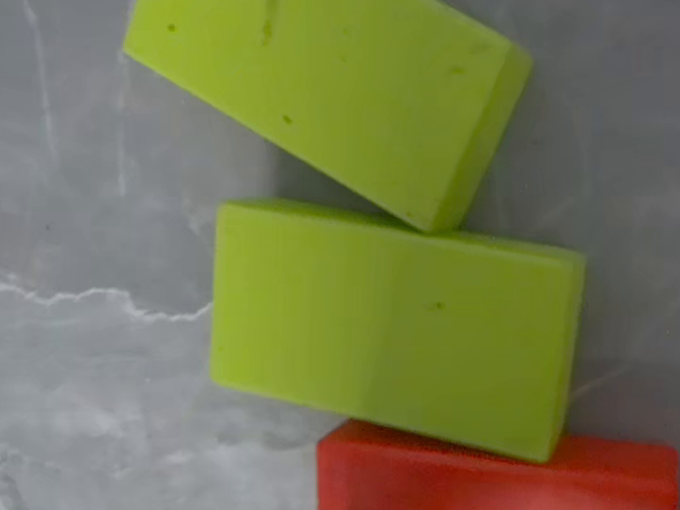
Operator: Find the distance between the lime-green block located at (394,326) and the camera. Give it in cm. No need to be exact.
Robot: 10
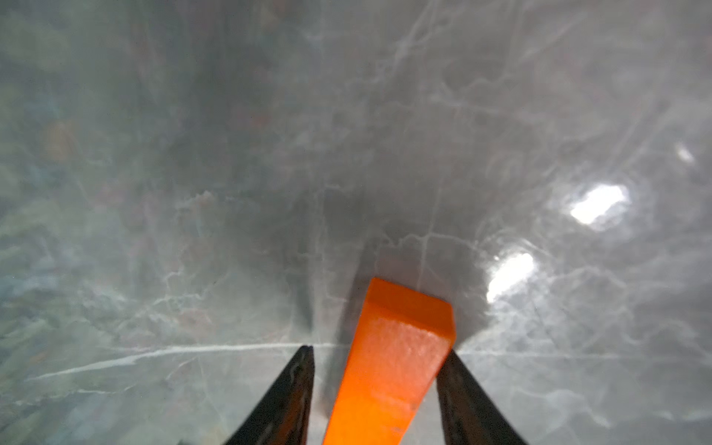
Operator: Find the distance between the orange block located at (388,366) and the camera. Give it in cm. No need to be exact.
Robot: 8
